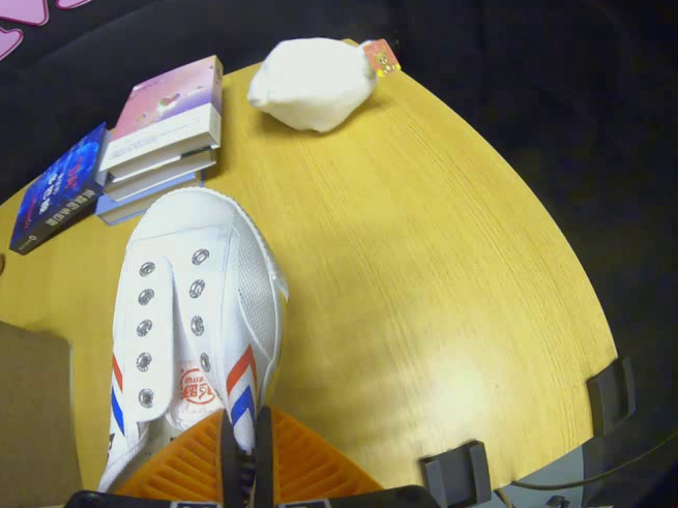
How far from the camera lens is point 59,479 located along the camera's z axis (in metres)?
0.200

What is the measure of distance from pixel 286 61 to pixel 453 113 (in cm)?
23.5

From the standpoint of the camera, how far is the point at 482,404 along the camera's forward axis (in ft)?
0.825

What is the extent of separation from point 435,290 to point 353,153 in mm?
215

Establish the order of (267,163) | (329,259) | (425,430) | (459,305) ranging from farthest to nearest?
1. (267,163)
2. (329,259)
3. (459,305)
4. (425,430)

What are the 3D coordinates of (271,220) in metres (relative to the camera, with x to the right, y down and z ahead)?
(-0.074, -0.043, 0.376)

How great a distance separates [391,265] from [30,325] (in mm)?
528

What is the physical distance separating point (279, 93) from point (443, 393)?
0.390 metres

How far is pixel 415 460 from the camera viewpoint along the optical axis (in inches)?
9.28

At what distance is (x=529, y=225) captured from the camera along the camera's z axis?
1.076 ft

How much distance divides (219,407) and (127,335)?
0.176ft

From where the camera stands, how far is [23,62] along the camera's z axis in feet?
1.128

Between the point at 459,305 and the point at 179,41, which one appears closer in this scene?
the point at 459,305

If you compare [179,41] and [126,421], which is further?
[179,41]

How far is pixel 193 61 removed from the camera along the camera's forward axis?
1.904 feet

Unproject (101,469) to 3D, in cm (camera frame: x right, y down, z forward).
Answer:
(-25.6, 29.2, 24.4)

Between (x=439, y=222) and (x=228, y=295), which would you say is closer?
(x=228, y=295)

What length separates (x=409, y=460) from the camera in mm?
236

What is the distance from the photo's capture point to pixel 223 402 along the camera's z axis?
117mm

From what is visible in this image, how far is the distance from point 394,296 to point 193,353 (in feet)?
0.708

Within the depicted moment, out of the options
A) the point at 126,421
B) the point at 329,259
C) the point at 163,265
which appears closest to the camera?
the point at 126,421

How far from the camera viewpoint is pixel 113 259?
0.386 m

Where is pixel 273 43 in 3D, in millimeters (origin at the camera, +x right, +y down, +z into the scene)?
(-107, -558, 632)
